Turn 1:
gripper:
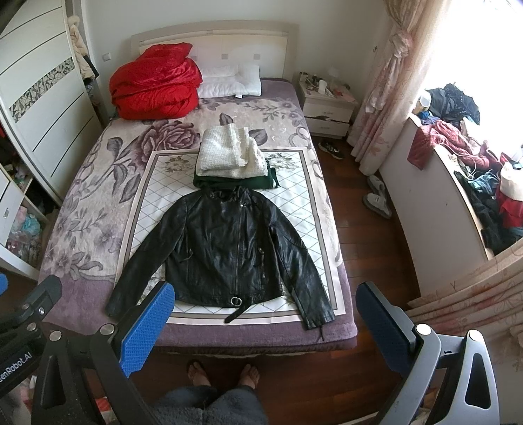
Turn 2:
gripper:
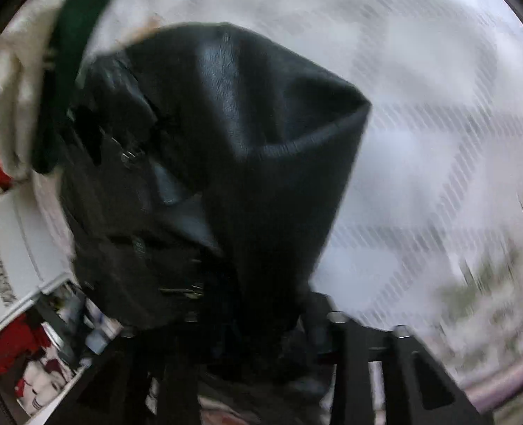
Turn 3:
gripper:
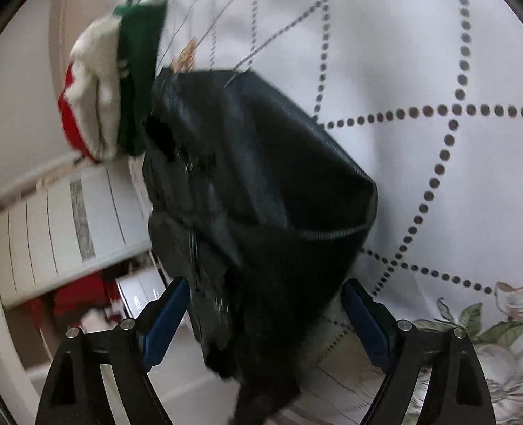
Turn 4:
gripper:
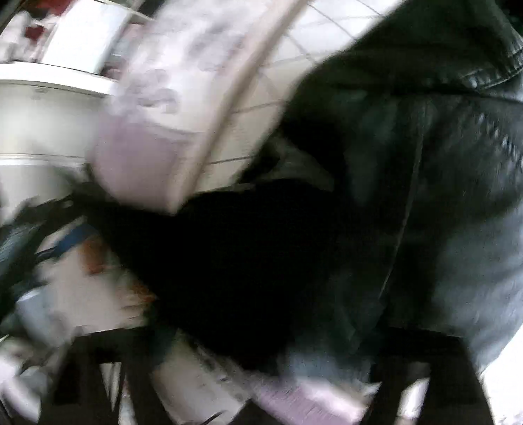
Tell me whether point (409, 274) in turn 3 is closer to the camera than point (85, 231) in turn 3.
Yes
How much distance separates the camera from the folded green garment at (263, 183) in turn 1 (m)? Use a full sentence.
The folded green garment at (263, 183) in turn 1 appears at a camera distance of 0.905 m.
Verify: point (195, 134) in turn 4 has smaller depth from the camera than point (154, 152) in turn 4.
Yes
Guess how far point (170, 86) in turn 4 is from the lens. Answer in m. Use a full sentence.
Point (170, 86) in turn 4 sits 0.385 m from the camera.
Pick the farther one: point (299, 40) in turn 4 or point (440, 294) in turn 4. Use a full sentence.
Of the pair point (299, 40) in turn 4 and point (440, 294) in turn 4, the one farther out is point (299, 40) in turn 4.
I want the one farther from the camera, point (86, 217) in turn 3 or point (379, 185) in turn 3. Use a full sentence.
Comparing point (379, 185) in turn 3 and point (86, 217) in turn 3, the more distant object is point (86, 217) in turn 3.
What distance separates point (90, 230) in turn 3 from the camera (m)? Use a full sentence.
The depth of point (90, 230) in turn 3 is 1.320 m.
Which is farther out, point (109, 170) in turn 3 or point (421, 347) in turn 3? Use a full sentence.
Comparing point (421, 347) in turn 3 and point (109, 170) in turn 3, the more distant object is point (109, 170) in turn 3.
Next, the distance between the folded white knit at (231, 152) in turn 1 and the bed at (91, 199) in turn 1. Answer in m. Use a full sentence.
The 3D distance between the folded white knit at (231, 152) in turn 1 and the bed at (91, 199) in turn 1 comes to 0.768 m.
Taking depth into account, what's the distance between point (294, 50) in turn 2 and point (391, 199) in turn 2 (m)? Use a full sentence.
A string stretched from point (294, 50) in turn 2 to point (391, 199) in turn 2 would measure 0.113 m.
